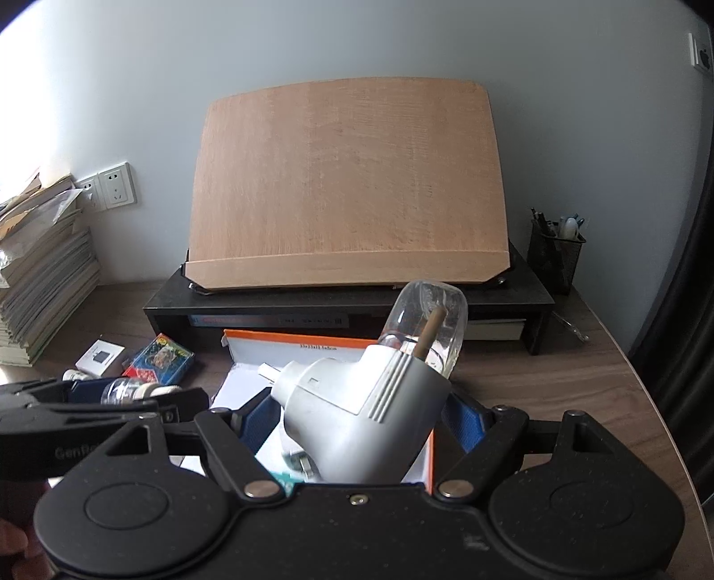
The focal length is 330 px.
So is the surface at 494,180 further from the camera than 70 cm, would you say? No
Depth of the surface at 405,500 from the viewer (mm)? 55 mm
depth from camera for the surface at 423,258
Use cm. 34.4 cm
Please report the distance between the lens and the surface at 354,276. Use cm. 35.0 cm
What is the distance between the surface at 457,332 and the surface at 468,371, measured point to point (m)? 0.255 m
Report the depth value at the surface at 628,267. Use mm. 513 mm
